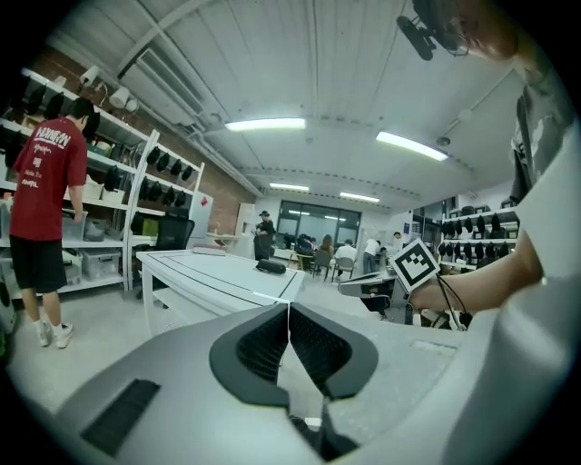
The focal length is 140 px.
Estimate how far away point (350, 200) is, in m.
4.856
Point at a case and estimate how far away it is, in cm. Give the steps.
Position in the image: (271, 266)
Edges: (257, 263), (285, 270)
Apparent size = √((285 − 257)² + (270 − 263)²) = 29 px
Physical size ≈ 15.9 cm
Depth = focal length × physical size / apparent size = 140 × 15.9 / 29 = 76.8 cm
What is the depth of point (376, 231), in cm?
465.8
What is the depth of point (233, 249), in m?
3.906
